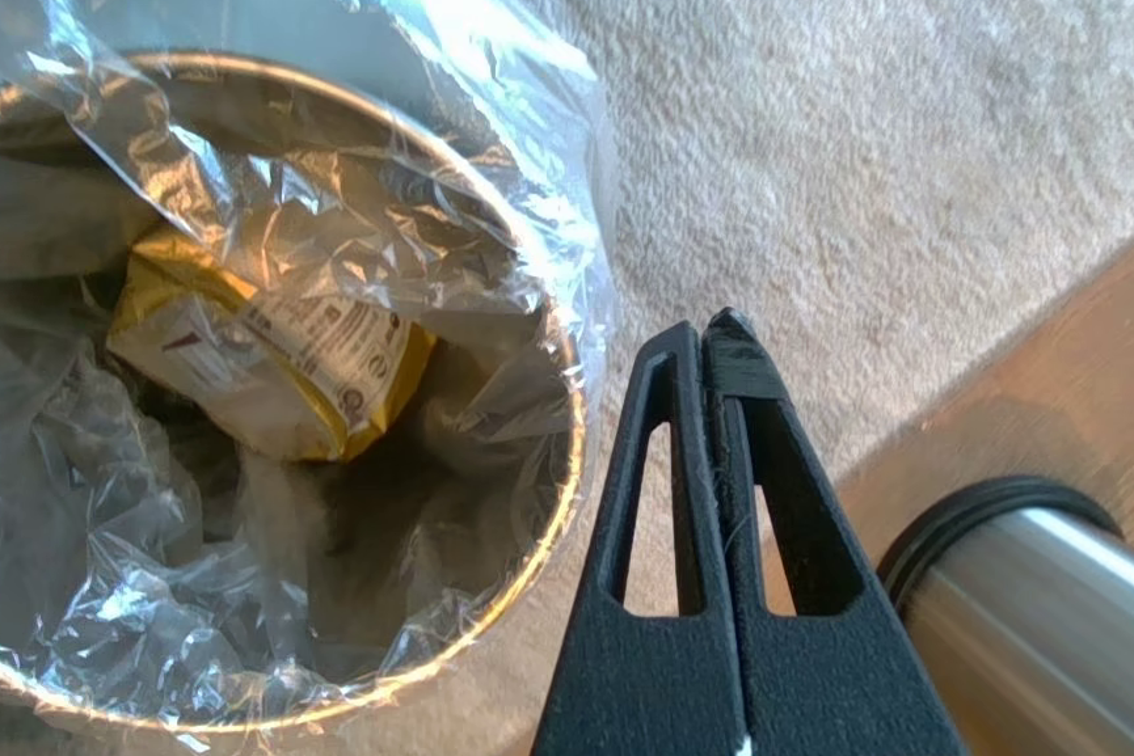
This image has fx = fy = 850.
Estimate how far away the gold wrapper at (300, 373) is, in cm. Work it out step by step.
Physical size: about 12.9 cm
Opposite edges: (118, 306), (401, 410)
Apparent size = sqrt((401 - 118)^2 + (410 - 306)^2) = 302 px
Distance from the camera = focal length * physical size / apparent size = 850 * 12.9 / 302 = 36.3 cm
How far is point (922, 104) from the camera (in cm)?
56.3
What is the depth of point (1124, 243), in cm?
61.7
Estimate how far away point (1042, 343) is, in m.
0.626
